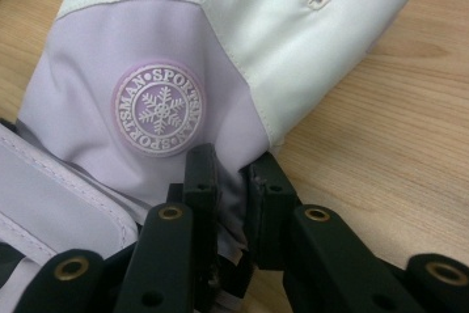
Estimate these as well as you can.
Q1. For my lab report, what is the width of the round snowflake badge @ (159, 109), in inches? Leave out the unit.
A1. 1

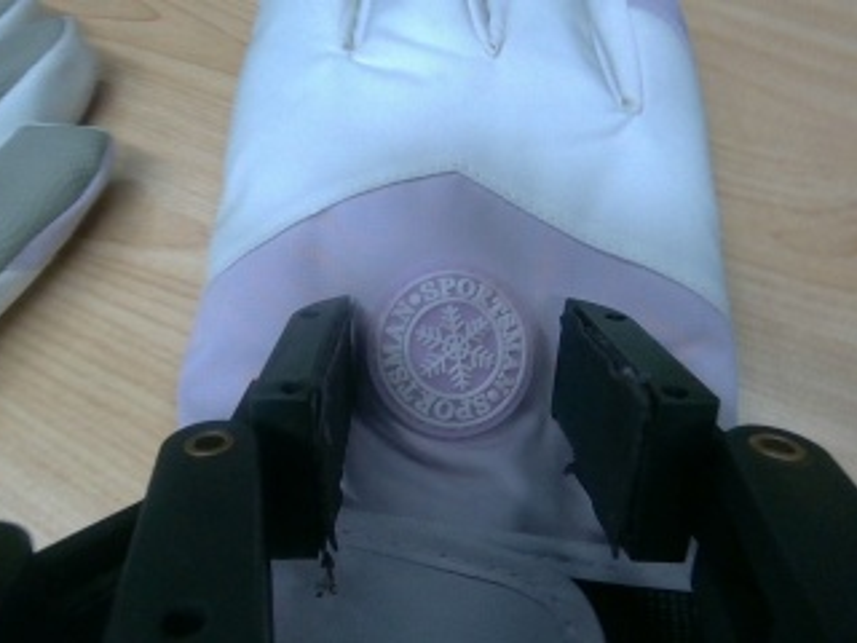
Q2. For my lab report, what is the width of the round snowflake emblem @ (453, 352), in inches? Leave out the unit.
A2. 1

